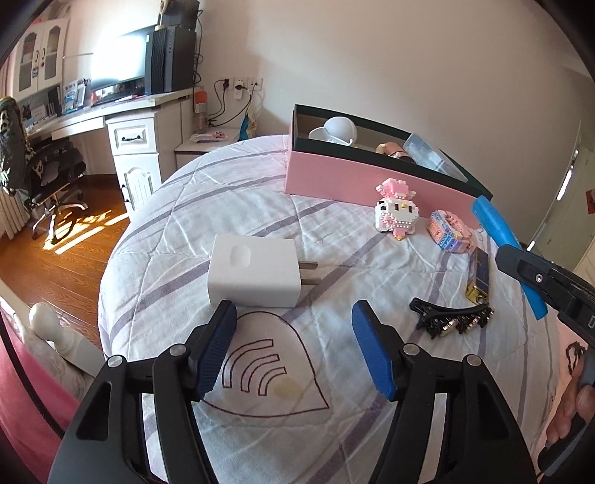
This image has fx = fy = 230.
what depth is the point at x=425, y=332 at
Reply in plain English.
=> 12 cm, roughly.
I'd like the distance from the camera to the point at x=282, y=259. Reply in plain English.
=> Somewhere near 13 cm.
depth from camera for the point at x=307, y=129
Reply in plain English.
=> Estimated at 38 cm.
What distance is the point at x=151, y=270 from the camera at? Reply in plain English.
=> Its depth is about 13 cm.
